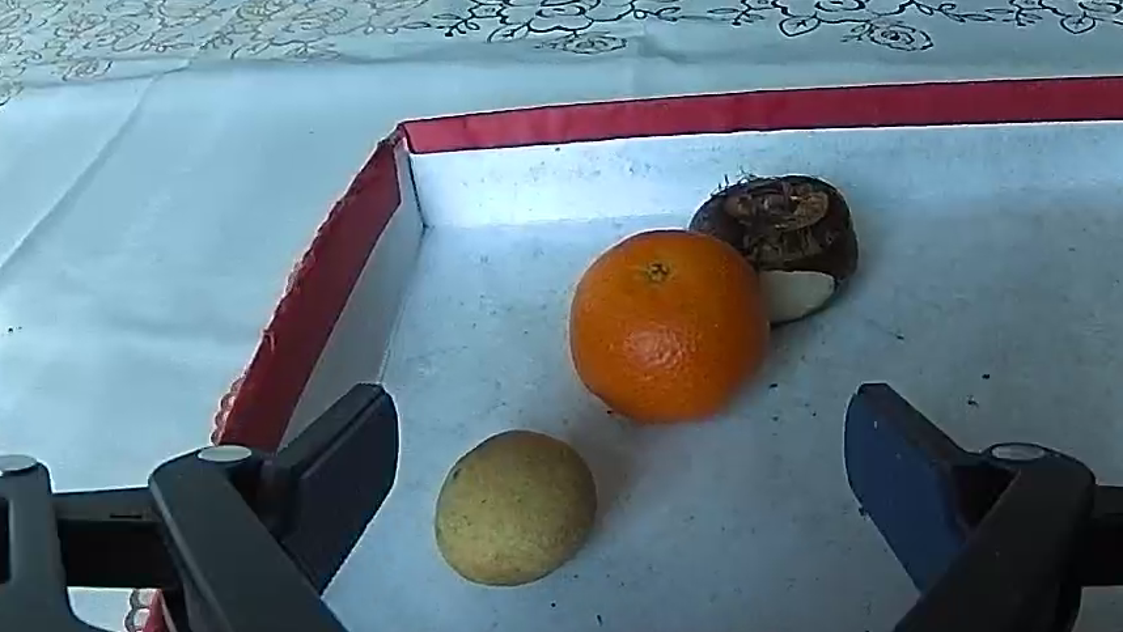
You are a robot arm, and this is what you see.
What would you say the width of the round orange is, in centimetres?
4.2 cm
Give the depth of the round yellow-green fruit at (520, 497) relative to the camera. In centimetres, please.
16.8 cm
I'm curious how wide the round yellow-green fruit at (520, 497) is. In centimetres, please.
3.0 cm
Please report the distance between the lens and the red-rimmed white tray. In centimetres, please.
25.5 cm
